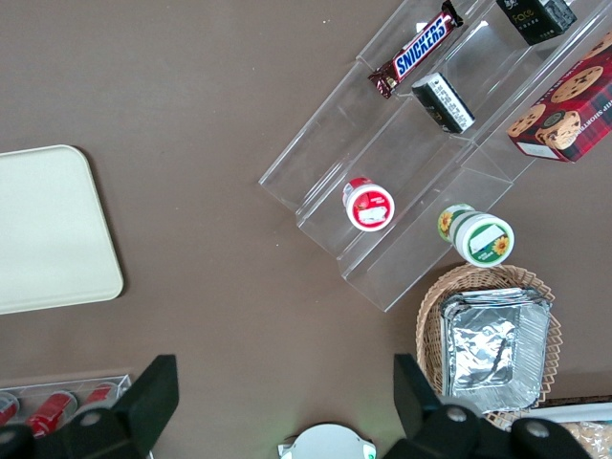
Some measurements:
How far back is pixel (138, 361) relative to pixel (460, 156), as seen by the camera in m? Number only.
0.138
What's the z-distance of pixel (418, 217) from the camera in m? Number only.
0.560
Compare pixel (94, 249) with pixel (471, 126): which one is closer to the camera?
pixel (471, 126)
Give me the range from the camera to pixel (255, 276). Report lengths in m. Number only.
0.625
